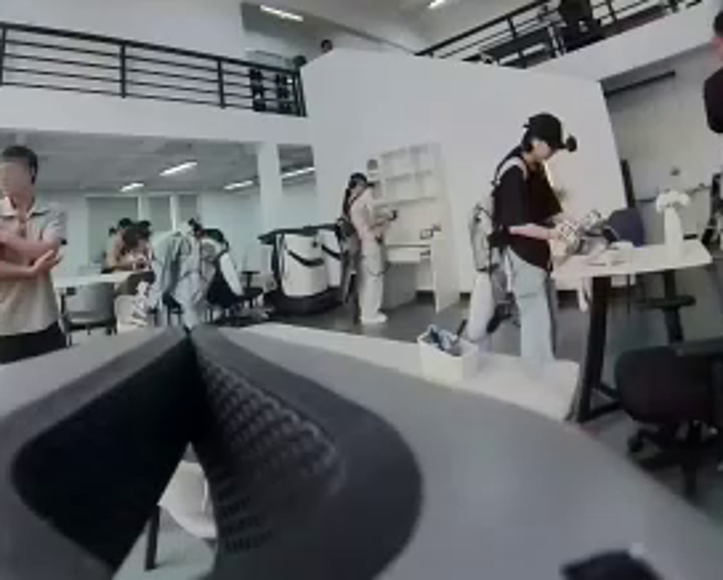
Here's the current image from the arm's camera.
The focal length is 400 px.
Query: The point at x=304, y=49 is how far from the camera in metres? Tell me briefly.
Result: 7.45 meters or so.
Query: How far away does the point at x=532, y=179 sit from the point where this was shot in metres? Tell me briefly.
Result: 2.12 meters or so.
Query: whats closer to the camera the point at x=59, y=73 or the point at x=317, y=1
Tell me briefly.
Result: the point at x=59, y=73
